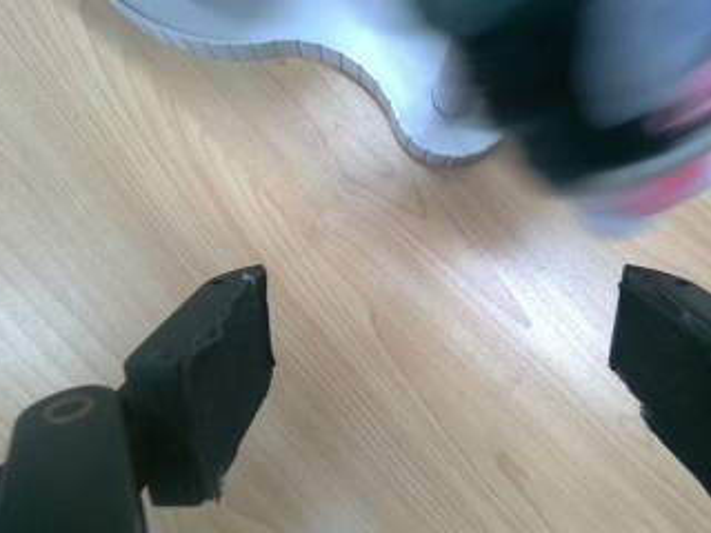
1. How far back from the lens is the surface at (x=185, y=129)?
~23.4 cm
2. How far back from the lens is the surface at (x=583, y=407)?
~22.2 cm
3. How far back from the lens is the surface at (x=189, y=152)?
~23.3 cm
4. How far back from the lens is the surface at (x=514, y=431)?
~22.3 cm
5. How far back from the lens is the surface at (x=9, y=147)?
~23.7 cm
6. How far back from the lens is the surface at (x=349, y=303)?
~22.9 cm
